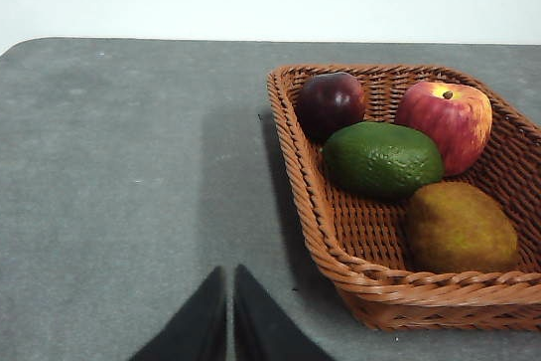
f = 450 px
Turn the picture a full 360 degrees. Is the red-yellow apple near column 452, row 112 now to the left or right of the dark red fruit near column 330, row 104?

Right

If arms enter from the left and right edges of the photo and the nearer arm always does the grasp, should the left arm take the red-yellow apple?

No

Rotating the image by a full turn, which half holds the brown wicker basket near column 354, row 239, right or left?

Right

